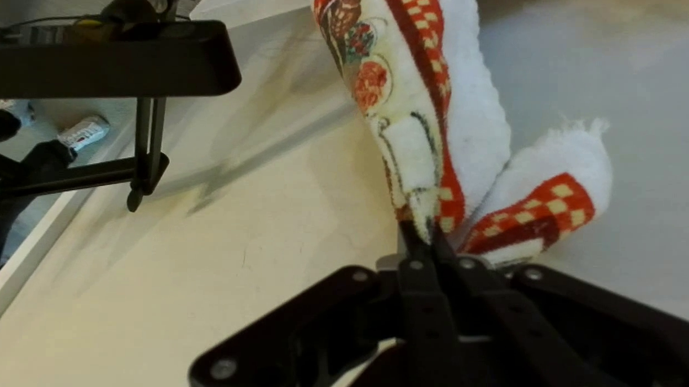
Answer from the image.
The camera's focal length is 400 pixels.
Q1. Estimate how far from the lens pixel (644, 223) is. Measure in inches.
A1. ~8.8 in

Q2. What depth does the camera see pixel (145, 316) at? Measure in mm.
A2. ~390 mm

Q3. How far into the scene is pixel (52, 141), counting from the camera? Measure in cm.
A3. ~179.4 cm

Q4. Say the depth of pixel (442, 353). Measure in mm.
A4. ~81 mm

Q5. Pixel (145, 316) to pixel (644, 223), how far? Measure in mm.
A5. ~407 mm

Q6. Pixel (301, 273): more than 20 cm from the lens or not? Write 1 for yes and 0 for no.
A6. 1

